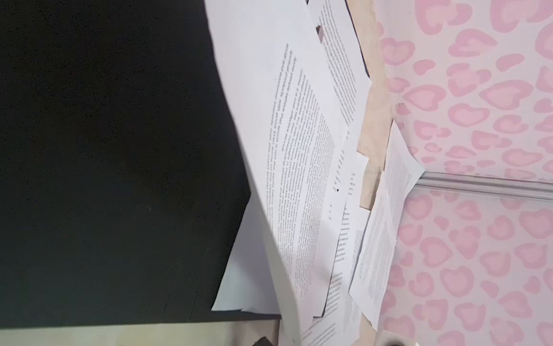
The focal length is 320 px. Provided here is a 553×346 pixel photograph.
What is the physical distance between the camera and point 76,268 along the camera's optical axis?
0.130m

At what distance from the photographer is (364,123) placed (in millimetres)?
453

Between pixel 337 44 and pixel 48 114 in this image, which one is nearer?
pixel 48 114

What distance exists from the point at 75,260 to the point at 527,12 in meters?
0.559

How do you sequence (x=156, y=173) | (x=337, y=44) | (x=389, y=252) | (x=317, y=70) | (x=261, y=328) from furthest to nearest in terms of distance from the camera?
(x=389, y=252) > (x=337, y=44) > (x=317, y=70) > (x=261, y=328) > (x=156, y=173)

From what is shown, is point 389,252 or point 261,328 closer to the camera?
point 261,328

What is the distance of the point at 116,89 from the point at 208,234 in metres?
0.090

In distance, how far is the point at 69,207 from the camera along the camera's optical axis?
12.6 centimetres

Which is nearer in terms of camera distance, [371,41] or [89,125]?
[89,125]

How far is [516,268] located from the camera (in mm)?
691

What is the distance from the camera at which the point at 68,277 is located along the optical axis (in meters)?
0.127

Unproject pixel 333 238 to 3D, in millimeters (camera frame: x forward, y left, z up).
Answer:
(385, -70, -75)

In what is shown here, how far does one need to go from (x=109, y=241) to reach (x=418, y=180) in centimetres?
83.7

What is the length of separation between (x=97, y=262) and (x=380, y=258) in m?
0.603

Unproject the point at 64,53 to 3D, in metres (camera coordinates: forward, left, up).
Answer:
(0.121, 0.075, 0.039)

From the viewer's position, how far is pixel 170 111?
6.42 inches

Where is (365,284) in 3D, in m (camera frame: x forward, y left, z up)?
(0.555, -0.158, -0.186)

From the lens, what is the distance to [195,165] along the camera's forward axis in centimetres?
18.0

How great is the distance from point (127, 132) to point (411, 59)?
526 millimetres

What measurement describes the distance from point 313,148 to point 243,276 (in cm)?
13.6

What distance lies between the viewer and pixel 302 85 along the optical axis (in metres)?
0.279

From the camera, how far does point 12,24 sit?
10.9cm

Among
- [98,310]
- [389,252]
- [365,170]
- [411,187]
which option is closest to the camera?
[98,310]
